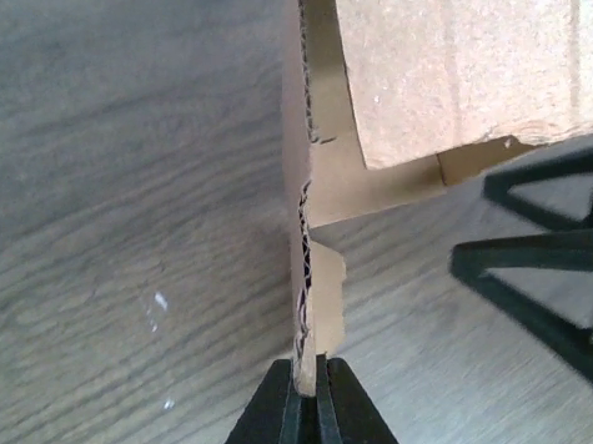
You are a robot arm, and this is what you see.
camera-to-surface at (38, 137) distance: 0.336 m.
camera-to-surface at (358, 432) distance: 0.063 m.
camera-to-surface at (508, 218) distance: 0.373 m.
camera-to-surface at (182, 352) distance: 0.314 m.
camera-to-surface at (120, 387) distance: 0.303 m.
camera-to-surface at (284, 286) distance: 0.333 m.
